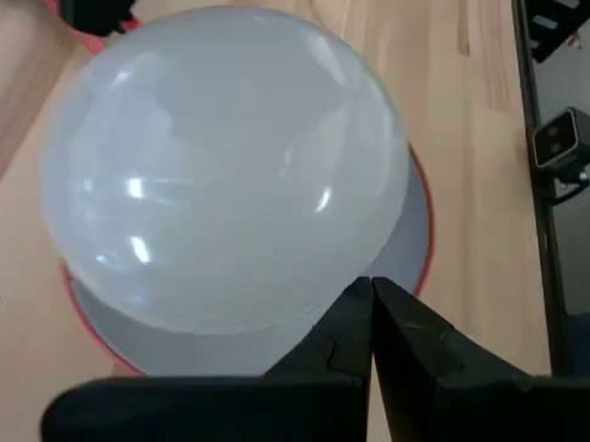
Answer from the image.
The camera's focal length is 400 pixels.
Work out how far pixel (547, 228) is from the camera's viewpoint. Answer in a sentence. -> Pixel (547, 228) sits about 13.0 inches away.
how far away is pixel (220, 314) from the camera in this shot
Answer in a sentence. -> The camera is 3.6 inches from pixel (220, 314).
When you look at this picture and think about how far things are from the camera, which would you say is nearer, pixel (364, 279) or pixel (0, 193)? Tell me briefly. -> Closer: pixel (364, 279)
